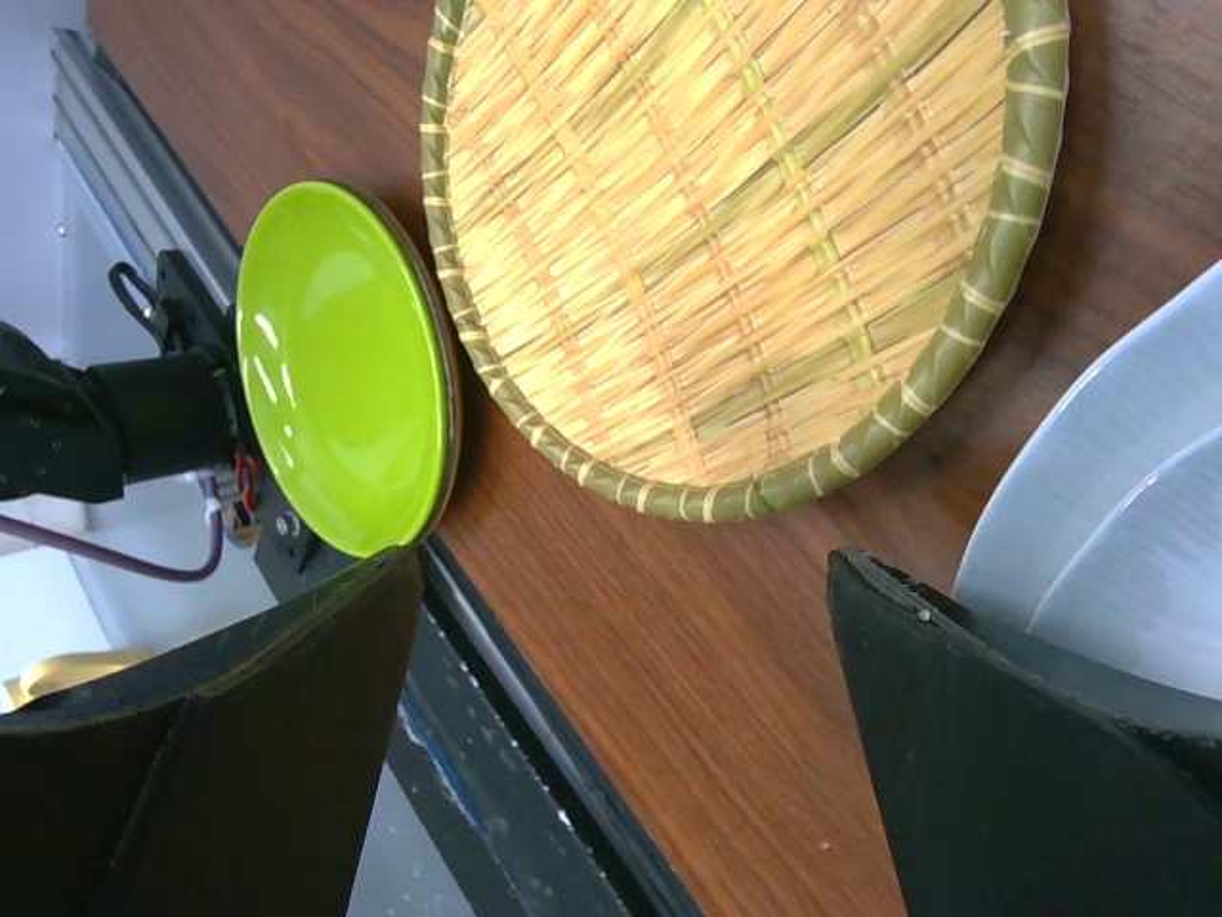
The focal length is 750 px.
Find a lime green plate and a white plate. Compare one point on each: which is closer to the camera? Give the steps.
Lime green plate: at (346, 352), depth ≈ 31.7 cm
White plate: at (1148, 400), depth ≈ 10.7 cm
Compare the depths: 10.7 < 31.7
Answer: white plate
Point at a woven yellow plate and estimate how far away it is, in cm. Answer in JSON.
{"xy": [732, 228], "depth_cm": 18.2}
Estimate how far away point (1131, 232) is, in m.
0.137
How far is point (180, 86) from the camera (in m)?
0.390
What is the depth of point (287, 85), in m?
0.319
